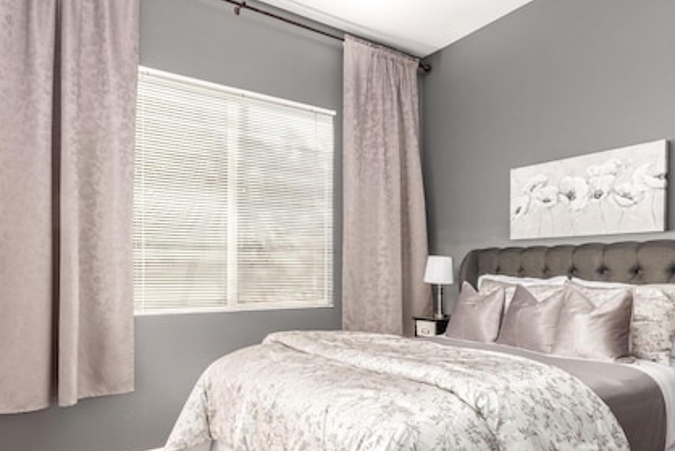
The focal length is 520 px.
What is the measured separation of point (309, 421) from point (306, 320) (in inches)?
87.1

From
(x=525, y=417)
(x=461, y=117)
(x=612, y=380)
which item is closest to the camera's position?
(x=525, y=417)

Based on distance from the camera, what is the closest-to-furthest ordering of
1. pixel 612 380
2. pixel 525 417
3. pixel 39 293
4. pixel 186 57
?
1. pixel 525 417
2. pixel 612 380
3. pixel 39 293
4. pixel 186 57

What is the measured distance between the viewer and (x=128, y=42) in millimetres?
3221

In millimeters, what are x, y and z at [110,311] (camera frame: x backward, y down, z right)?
(-3008, 500, -1298)

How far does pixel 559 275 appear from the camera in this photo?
322 cm

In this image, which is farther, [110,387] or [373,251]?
[373,251]

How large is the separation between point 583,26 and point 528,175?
990mm

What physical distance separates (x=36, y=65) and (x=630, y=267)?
3.43 m

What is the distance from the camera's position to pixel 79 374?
292cm

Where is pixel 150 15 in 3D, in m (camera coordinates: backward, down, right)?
(-3.42, -1.30, -1.16)

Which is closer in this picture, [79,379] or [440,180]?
[79,379]

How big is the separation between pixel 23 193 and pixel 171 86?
1143 mm

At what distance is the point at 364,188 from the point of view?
4107mm

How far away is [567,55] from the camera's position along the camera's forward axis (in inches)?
136

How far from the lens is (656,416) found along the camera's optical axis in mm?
1980

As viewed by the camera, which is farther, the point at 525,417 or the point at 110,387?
the point at 110,387

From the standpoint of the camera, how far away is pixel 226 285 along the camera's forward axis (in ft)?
11.8

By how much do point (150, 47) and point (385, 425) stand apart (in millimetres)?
2903

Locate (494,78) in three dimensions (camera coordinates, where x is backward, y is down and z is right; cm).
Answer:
(-400, -111, 121)

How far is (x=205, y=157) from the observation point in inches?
140

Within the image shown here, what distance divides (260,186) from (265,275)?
0.64m

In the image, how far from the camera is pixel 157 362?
10.7ft
